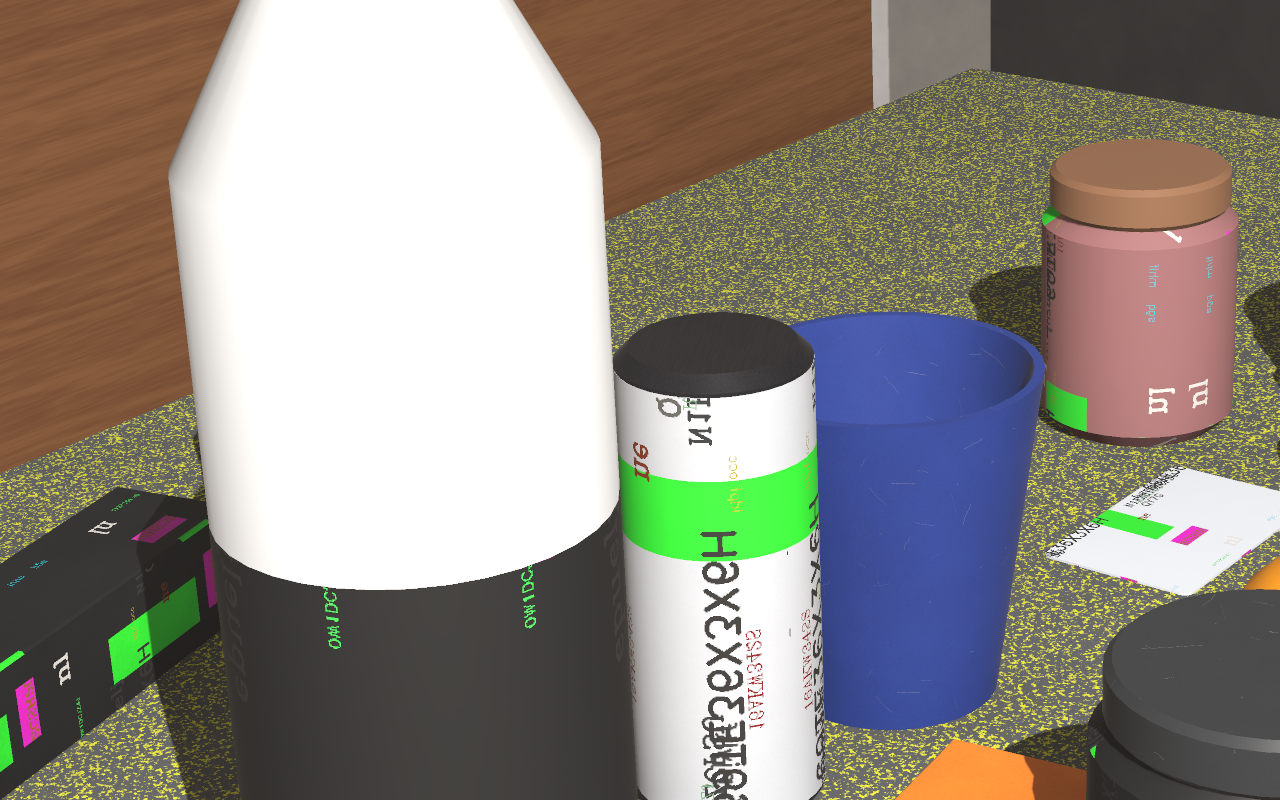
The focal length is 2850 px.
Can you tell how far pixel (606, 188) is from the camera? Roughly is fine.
137 cm
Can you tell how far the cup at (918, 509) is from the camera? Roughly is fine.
79 cm
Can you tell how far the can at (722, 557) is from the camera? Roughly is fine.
74 cm
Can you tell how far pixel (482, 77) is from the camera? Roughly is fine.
55 cm
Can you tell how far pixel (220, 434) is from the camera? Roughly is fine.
58 cm
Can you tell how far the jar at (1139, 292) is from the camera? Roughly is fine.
98 cm
